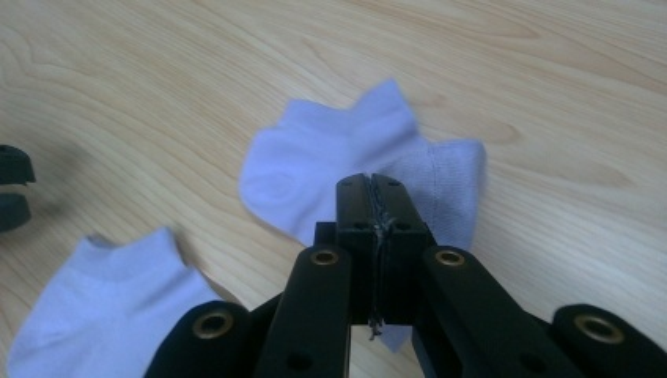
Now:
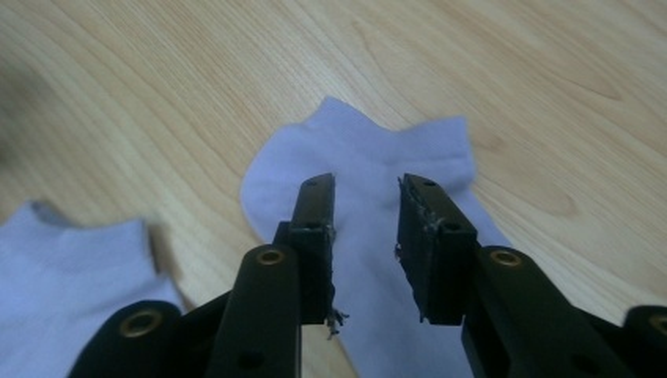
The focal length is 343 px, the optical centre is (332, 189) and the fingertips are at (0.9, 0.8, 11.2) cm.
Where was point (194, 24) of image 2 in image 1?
[182, 76]
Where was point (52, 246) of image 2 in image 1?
[107, 264]
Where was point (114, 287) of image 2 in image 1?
[155, 283]
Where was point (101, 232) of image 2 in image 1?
[139, 245]
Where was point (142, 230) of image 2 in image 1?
[168, 235]
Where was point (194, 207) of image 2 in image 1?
[205, 211]
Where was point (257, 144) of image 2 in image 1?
[244, 150]
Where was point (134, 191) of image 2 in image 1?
[159, 211]
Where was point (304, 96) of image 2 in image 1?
[274, 105]
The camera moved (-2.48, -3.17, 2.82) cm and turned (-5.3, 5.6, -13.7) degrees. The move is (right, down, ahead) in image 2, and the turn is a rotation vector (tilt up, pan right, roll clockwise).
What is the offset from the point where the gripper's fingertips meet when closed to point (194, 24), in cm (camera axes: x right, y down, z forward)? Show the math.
Match in image 1: (182, 76)
Lens distortion: small
With the camera's turn undone = (182, 76) rotated by (5.3, -5.6, 13.7) degrees = (172, -6)
Parallax in y = -6 − 24 = -30 px
Pixels from centre = -6 − 189 = -195 px
Depth = (focal length × move down − pixels from centre × move ahead) ÷ parallax = (343 × (-3.17) − (-195) × 2.82) ÷ (-30) = (-1087.31 − (-549.9)) ÷ (-30) = -537.41 ÷ (-30) = 17.9 cm
Right of the camera ≈ -7.3 cm
Down from the camera ≈ -8.8 cm
From the fingertips = (right, down, depth) − fingertips = (-7.3, -8.8, 17.9) − (0.9, 0.8, 11.2) = (-8.2, -9.6, 6.7) cm
Between the fingers? no
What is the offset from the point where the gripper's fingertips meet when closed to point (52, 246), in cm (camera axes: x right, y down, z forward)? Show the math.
Match in image 1: (107, 264)
Lens distortion: small
With the camera's turn undone = (107, 264) rotated by (5.3, -5.6, 13.7) degrees = (50, 173)
Parallax in y = 173 − 246 = -73 px
Pixels from centre = 173 − 189 = -16 px
Depth = (focal length × move down − pixels from centre × move ahead) ÷ parallax = (343 × (-3.17) − (-16) × 2.82) ÷ (-73) = (-1087.31 − (-45.12)) ÷ (-73) = -1042.19 ÷ (-73) = 14.3 cm
Right of the camera = (x − centre x) × depth ÷ focal length = (52 − 332) × 14.3 ÷ 343 = -11.7 cm
Down from the camera = (y − centre y) × depth ÷ focal length = (246 − 189) × 14.3 ÷ 343 = 2.4 cm
From the fingertips = (right, down, depth) − fingertips = (-11.7, 2.4, 14.3) − (0.9, 0.8, 11.2) = (-12.6, 1.6, 3.1) cm
Between the fingers? no
